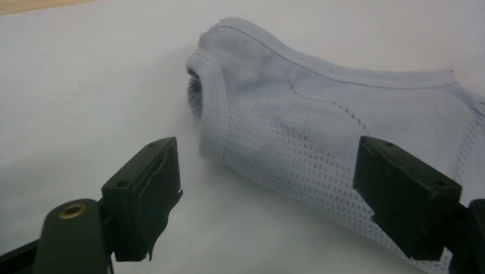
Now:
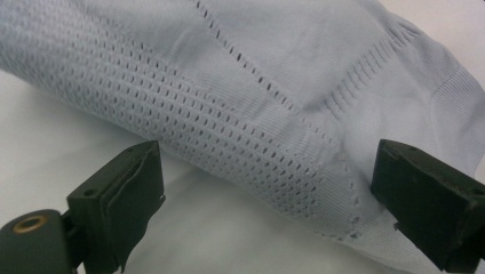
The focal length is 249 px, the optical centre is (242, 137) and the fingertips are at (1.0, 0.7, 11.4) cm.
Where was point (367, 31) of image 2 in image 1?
[462, 117]
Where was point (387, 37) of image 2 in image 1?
[472, 116]
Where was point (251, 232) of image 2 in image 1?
out of view
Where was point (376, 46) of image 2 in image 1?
[469, 127]
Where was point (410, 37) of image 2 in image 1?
out of view
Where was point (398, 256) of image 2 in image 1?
out of view
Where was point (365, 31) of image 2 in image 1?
[461, 118]
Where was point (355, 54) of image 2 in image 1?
[459, 140]
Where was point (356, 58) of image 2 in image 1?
[460, 143]
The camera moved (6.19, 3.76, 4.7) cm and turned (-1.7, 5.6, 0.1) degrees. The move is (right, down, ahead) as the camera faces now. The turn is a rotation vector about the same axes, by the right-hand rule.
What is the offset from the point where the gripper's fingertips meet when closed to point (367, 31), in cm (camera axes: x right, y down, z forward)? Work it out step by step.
In image 1: (462, 117)
Lens distortion: small
Without the rotation = (462, 117) rotated by (1.7, -5.6, -0.1) degrees = (422, 111)
Disparity in y = 111 - 31 = 80 px
Pixels from centre = 111 - 137 = -26 px
Depth = (focal length * move down - pixels from centre * move ahead) / disparity = (249 * 3.76 - (-26) * 4.7) / 80 = (936.24 - (-122.2)) / 80 = 1058.44 / 80 = 13.2 cm
Right of the camera = (x - centre x) * depth / focal length = (367 - 242) * 13.2 / 249 = 6.6 cm
Down from the camera = (y - centre y) * depth / focal length = (31 - 137) * 13.2 / 249 = -5.6 cm
From the fingertips = (right, down, depth) - fingertips = (6.6, -5.6, 13.2) - (1.0, 0.7, 11.4) = (5.6, -6.3, 1.8) cm
Between the fingers? no
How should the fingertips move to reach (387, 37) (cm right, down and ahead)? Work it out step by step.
In image 1: (472, 116)
Lens distortion: small
Without the rotation = (472, 116) rotated by (1.7, -5.6, -0.1) degrees = (431, 110)
Disparity in y = 110 - 37 = 73 px
Pixels from centre = 110 - 137 = -27 px
Depth = (focal length * move down - pixels from centre * move ahead) / disparity = (249 * 3.76 - (-27) * 4.7) / 73 = (936.24 - (-126.9)) / 73 = 1063.14 / 73 = 14.6 cm
Right of the camera = (x - centre x) * depth / focal length = (387 - 242) * 14.6 / 249 = 8.5 cm
Down from the camera = (y - centre y) * depth / focal length = (37 - 137) * 14.6 / 249 = -5.9 cm
From the fingertips = (right, down, depth) - fingertips = (8.5, -5.9, 14.6) - (1.0, 0.7, 11.4) = (7.5, -6.6, 3.2) cm
Between the fingers? no
